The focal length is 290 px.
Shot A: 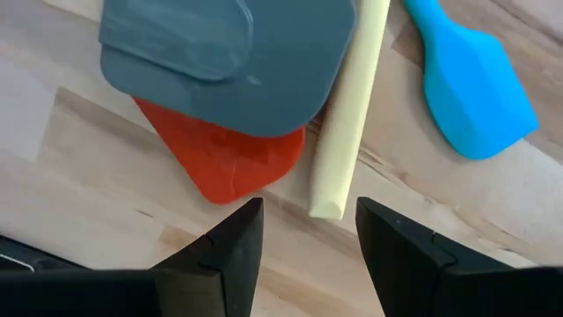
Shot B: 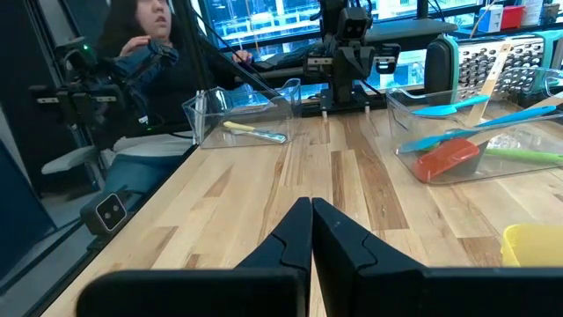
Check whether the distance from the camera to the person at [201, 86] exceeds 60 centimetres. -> yes
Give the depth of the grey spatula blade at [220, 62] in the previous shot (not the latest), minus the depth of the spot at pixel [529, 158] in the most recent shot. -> -31.6 centimetres
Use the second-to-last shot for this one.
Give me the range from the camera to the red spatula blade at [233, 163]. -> about 13.1 centimetres
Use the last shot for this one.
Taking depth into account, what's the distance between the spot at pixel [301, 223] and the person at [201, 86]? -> about 73.5 centimetres
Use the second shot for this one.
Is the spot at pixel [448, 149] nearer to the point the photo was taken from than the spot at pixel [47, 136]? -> yes
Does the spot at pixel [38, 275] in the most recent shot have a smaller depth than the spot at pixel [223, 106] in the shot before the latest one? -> no
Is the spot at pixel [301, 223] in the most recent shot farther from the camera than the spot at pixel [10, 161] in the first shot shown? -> no
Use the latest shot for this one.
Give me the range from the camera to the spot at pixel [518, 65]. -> about 57.2 centimetres
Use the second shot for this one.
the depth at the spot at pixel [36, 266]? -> about 151.8 centimetres
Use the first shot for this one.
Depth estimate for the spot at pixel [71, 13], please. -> about 11.8 centimetres
